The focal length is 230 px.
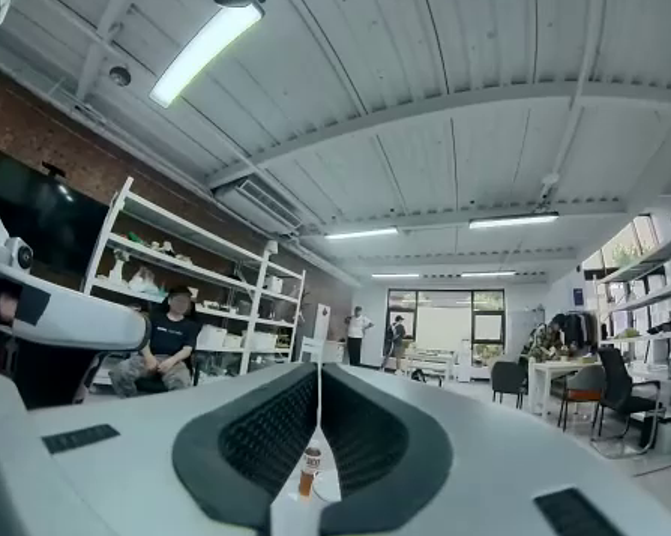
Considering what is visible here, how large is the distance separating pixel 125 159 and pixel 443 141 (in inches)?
142.91

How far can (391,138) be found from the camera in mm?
2081

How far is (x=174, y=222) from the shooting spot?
2126 mm

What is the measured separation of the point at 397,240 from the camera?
176.73 inches

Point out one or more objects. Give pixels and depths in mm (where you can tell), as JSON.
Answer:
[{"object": "seated person", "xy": [167, 346], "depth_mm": 1570}, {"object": "orange-capped bottle", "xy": [309, 470]}]

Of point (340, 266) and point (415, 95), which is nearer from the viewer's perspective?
point (415, 95)

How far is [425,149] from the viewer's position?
2.130m

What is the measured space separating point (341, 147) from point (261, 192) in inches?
50.99

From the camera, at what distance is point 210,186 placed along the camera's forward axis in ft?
9.518

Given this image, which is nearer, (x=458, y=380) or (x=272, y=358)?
(x=272, y=358)

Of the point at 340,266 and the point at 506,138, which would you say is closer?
the point at 506,138

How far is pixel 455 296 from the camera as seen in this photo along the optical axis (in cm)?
527.2

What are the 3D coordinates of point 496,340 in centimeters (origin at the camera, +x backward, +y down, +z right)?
(-467.0, 173.3, 377.2)

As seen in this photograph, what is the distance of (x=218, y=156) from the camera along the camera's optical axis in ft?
8.396

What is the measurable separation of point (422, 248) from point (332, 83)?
3.807 meters

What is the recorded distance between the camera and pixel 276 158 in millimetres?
2251

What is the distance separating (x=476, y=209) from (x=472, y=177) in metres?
0.756

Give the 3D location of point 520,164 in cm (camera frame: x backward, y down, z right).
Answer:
(-199.9, -111.2, 208.5)
